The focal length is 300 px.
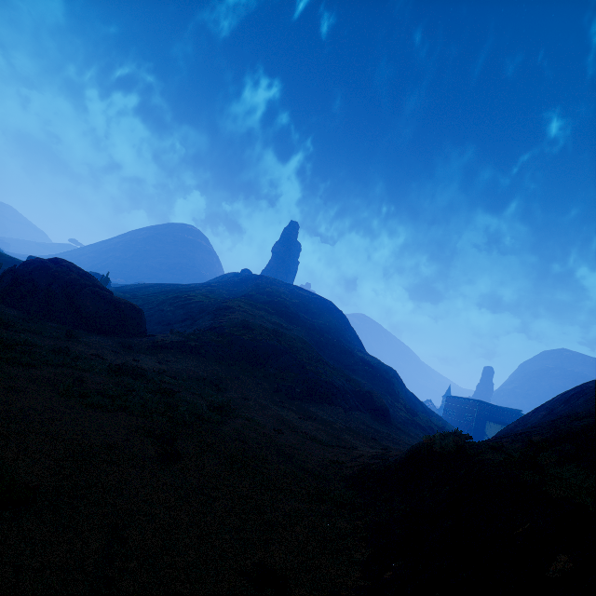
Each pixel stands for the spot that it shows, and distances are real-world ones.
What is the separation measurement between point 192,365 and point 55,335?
8760 mm

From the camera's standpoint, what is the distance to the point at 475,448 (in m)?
7.14

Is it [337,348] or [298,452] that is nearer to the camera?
[298,452]

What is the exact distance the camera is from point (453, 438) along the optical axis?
24.8 ft

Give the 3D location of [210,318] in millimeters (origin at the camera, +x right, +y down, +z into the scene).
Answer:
(-11569, 2660, 39594)

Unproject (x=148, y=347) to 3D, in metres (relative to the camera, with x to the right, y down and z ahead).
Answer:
(-11.89, 3.96, 23.70)

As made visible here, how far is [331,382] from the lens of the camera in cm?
3356

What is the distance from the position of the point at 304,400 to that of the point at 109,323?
17949 millimetres

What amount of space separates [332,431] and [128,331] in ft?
62.0

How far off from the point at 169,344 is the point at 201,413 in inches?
633

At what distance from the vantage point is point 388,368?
63.7 meters

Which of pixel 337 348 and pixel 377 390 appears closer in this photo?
pixel 377 390

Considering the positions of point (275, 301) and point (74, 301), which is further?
point (275, 301)

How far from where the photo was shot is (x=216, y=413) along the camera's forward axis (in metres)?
12.2

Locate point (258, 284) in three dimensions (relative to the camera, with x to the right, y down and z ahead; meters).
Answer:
(-9.94, -3.39, 74.88)

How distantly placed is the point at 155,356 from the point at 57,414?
54.4 feet

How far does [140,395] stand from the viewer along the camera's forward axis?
10.6 m

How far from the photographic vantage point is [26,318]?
18.4 metres

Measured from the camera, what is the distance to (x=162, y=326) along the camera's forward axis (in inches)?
1777

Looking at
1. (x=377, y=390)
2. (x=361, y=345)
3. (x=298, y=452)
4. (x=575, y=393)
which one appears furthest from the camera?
(x=361, y=345)

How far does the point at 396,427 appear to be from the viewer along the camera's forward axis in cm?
3534

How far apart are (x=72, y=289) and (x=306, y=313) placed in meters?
49.6

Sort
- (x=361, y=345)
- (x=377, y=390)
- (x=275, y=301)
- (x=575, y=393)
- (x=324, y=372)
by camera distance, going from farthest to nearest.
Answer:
(x=361, y=345) → (x=275, y=301) → (x=377, y=390) → (x=324, y=372) → (x=575, y=393)
